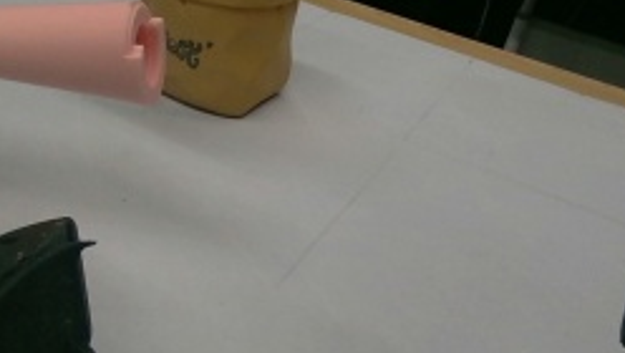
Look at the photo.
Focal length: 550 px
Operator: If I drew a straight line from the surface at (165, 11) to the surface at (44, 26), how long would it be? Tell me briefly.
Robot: The distance separating the surface at (165, 11) and the surface at (44, 26) is roughly 120 millimeters.
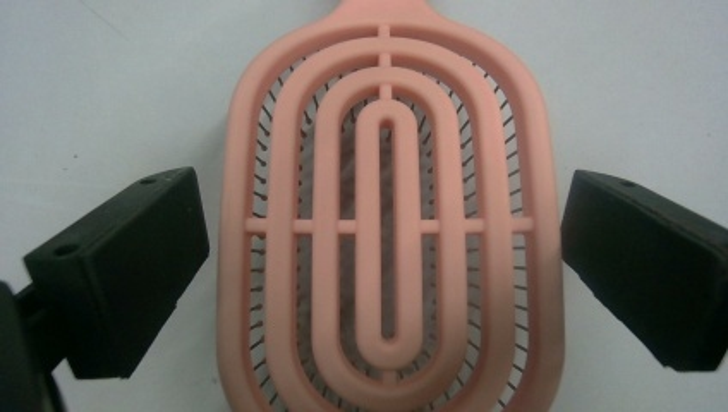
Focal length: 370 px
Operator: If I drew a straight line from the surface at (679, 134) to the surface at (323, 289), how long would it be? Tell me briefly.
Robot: The distance separating the surface at (679, 134) and the surface at (323, 289) is roughly 132 millimeters.
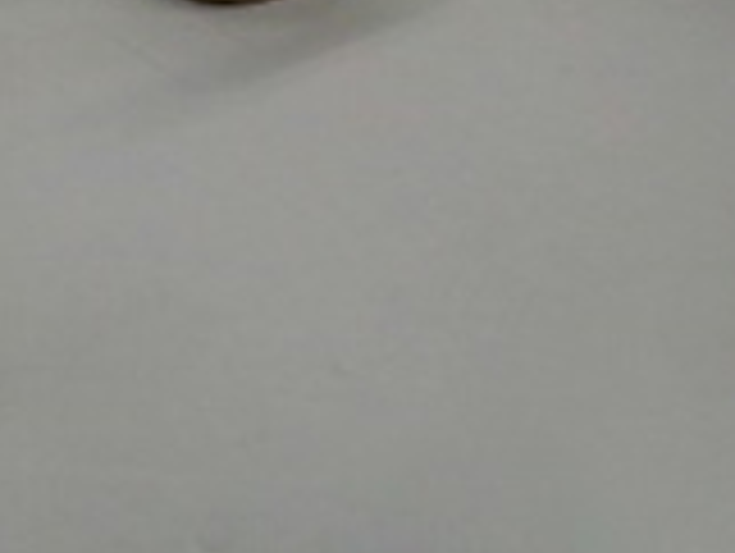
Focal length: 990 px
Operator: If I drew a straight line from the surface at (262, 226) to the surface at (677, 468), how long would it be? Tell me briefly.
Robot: The distance separating the surface at (262, 226) and the surface at (677, 468) is roughly 98 millimeters.
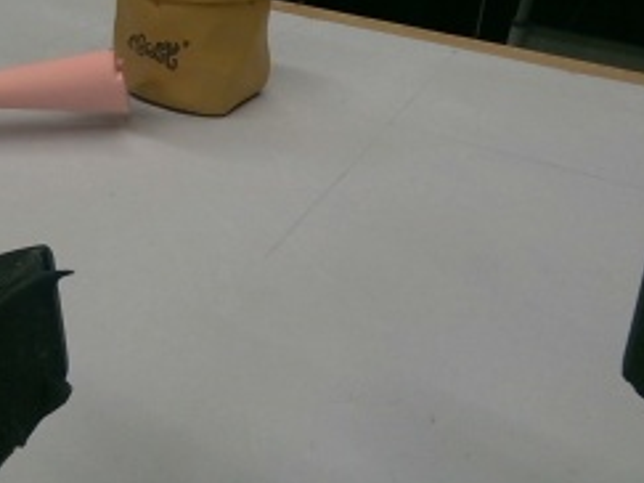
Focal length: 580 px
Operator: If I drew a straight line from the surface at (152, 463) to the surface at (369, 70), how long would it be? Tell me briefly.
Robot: The distance separating the surface at (152, 463) and the surface at (369, 70) is roughly 294 millimeters.
